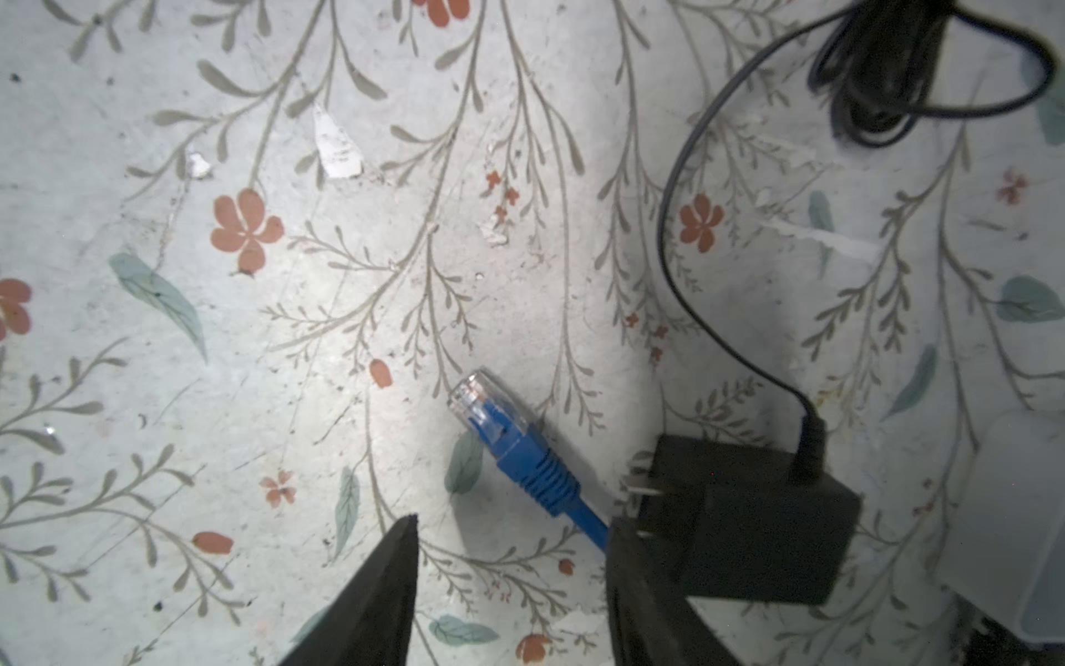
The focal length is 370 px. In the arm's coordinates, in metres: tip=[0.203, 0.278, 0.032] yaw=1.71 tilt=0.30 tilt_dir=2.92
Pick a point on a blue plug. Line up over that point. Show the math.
Blue plug: at (478, 400)
Where the gripper would land: (501, 481)
Offset right in the image ≈ -0.006 m
Offset up in the image ≈ 0.026 m
Image right, in the arm's axes = (cos(yaw), sin(yaw)) = (cos(1.71), sin(1.71)) = (-0.139, 0.990)
Image up, in the arm's axes = (-sin(yaw), cos(yaw)) = (-0.990, -0.139)
Move = offset right × image right + offset up × image up = -0.006 × (-0.139, 0.990) + 0.026 × (-0.990, -0.139) = (-0.025, -0.010) m
Goal = tip + move = (0.203, 0.278) + (-0.025, -0.010) = (0.178, 0.268) m
Length of the move = √((-0.025)² + (-0.010)²) = 0.027 m
Lined up before moving (within 0.02 m)? 0.027 ≥ 0.02, so no
